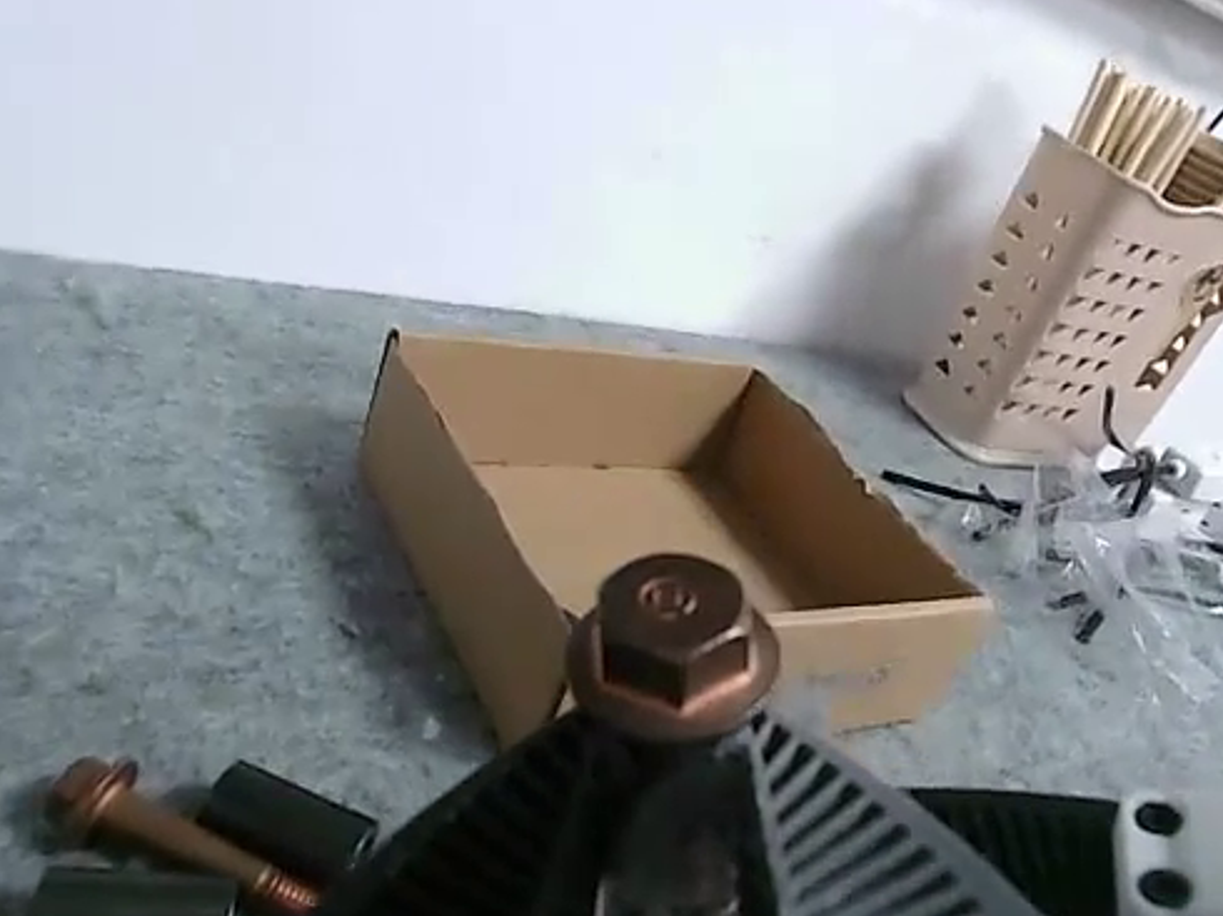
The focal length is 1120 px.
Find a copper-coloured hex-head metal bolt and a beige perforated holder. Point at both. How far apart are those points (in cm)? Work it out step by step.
Copper-coloured hex-head metal bolt: at (670, 650), depth ≈ 10.3 cm
Beige perforated holder: at (1111, 270), depth ≈ 54.9 cm
Difference in the image plane ≈ 24.5 cm
Depth difference = 54.9 − 10.3 = 44.6 cm
Total distance = √(difference in the image plane² + depth difference²) = √(24.5² + 44.6²) = 50.9 cm
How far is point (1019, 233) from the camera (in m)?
0.57
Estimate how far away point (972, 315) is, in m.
0.59
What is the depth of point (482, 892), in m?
0.10
